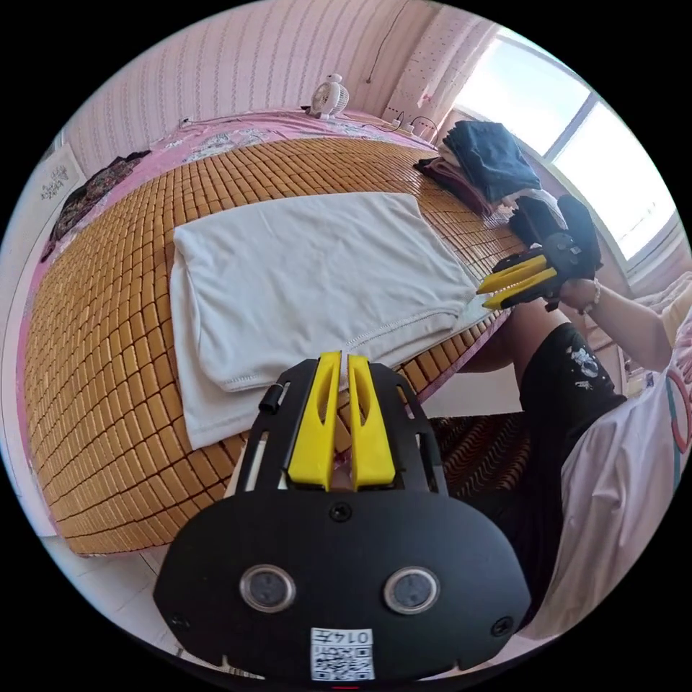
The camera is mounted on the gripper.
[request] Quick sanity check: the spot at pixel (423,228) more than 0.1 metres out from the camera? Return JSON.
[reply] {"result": true}
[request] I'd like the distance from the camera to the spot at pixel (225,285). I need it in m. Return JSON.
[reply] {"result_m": 0.214}
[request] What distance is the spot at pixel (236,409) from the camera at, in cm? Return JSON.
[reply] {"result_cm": 17.8}
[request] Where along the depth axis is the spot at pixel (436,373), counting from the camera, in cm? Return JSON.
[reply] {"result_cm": 24.5}
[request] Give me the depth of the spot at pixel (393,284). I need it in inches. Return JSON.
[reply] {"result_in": 10.6}
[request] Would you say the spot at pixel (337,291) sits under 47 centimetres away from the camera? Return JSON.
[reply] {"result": true}
